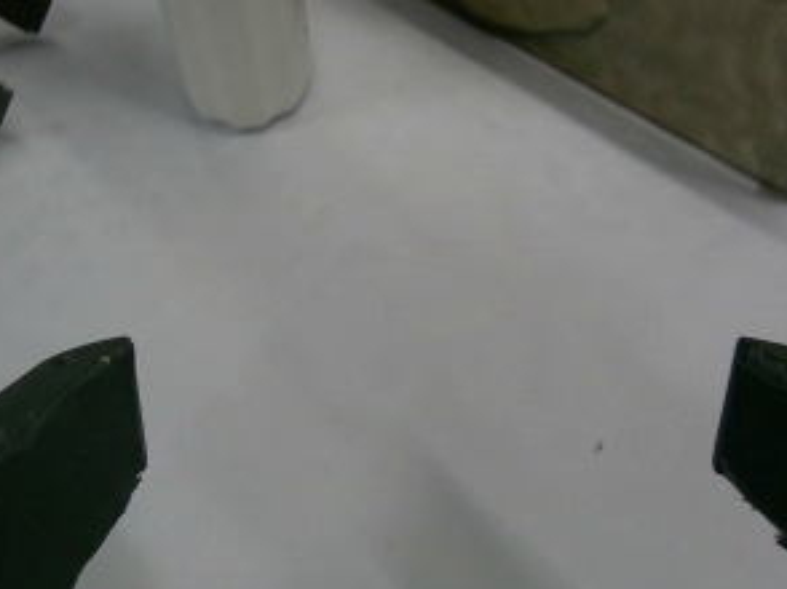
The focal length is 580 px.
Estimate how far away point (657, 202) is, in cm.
21.2
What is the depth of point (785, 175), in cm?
20.4
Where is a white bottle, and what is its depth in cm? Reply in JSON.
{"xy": [242, 41], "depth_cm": 20.8}
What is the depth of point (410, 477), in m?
0.15
